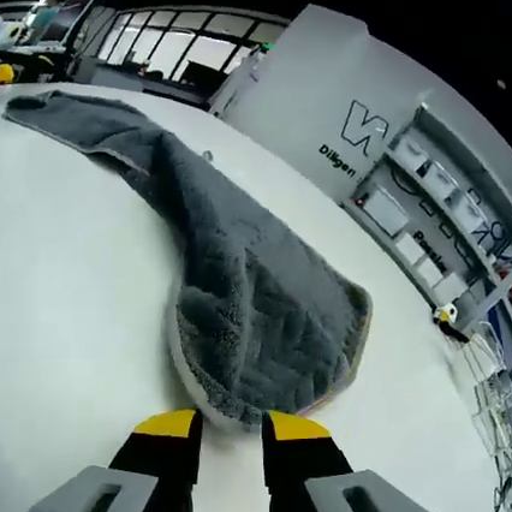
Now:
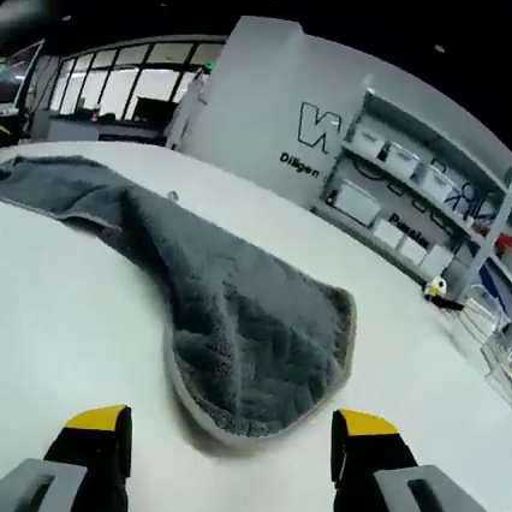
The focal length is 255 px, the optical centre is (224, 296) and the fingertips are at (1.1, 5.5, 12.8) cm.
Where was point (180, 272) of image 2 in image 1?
[205, 224]
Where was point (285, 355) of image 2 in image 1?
[295, 339]
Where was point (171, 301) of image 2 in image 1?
[186, 254]
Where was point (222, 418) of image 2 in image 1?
[217, 395]
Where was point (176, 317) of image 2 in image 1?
[188, 273]
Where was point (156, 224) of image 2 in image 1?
[188, 172]
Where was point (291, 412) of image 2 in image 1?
[289, 404]
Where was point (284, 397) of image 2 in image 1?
[285, 385]
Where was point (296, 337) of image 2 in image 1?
[310, 323]
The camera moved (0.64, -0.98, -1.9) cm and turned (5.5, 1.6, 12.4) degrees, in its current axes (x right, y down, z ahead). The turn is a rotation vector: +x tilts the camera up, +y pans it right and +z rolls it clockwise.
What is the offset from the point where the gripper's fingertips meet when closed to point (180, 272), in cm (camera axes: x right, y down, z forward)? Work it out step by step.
Same point in image 1: (205, 224)
Lens distortion: small
Without the rotation = (205, 224) rotated by (-5.5, -1.6, -12.4) degrees = (186, 256)
Disparity in y = 256 - 272 = -16 px
Pixels from centre = 256 - 296 = -40 px
Depth = (focal length × move down - pixels from centre × move ahead) / disparity = (255 × (-0.98) - (-40) × (-1.9)) / (-16) = (-249.9 - 76) / (-16) = -325.9 / (-16) = 20.4 cm
Right of the camera = (x - centre x) × depth / focal length = (180 - 224) × 20.4 / 255 = -3.5 cm
Down from the camera = (y - centre y) × depth / focal length = (272 - 296) × 20.4 / 255 = -1.9 cm
From the fingertips = (right, down, depth) - fingertips = (-3.5, -1.9, 20.4) - (1.1, 5.5, 12.8) = (-4.6, -7.4, 7.6) cm
Is that point where the fingertips would close? no
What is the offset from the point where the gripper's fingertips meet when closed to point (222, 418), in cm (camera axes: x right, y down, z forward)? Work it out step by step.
Same point in image 1: (217, 395)
Lens distortion: too large to triangulate
Depth ≈ 14.0 cm
Right of the camera ≈ -0.1 cm
Down from the camera ≈ 7.3 cm
From the fingertips = (right, down, depth) - fingertips = (-0.1, 7.3, 14.0) - (1.1, 5.5, 12.8) = (-1.2, 1.8, 1.2) cm
Is that point where the fingertips would close? maybe
